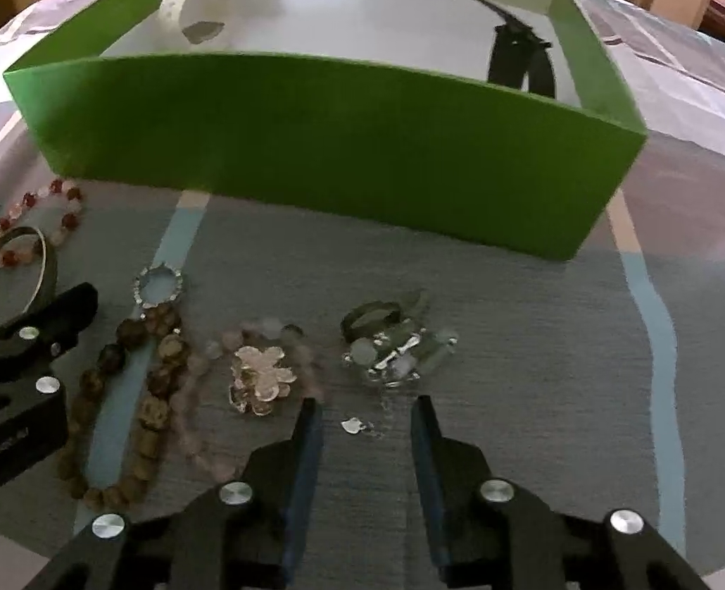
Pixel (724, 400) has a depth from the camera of 14.2 centimetres.
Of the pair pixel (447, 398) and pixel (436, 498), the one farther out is pixel (447, 398).
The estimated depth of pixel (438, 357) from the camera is 15.1 centimetres.
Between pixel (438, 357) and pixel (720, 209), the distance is 23.2 centimetres.
